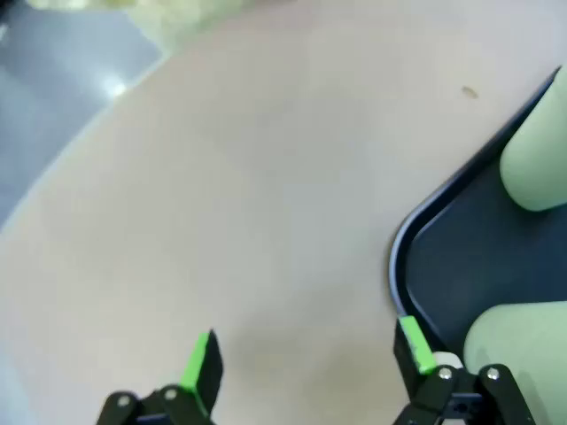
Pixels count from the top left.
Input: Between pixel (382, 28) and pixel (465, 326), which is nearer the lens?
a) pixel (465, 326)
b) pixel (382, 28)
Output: a
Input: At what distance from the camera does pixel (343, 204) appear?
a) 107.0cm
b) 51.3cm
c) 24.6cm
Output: c
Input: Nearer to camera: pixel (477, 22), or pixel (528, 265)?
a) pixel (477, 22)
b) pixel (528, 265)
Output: b
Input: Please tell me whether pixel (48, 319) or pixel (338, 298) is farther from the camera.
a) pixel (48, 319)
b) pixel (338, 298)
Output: a
